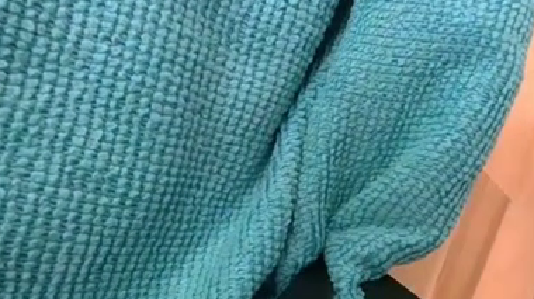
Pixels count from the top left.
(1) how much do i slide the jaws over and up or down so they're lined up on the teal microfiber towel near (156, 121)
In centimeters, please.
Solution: left 3.9 cm / up 4.0 cm
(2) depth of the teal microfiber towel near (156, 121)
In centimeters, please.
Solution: 8.8 cm
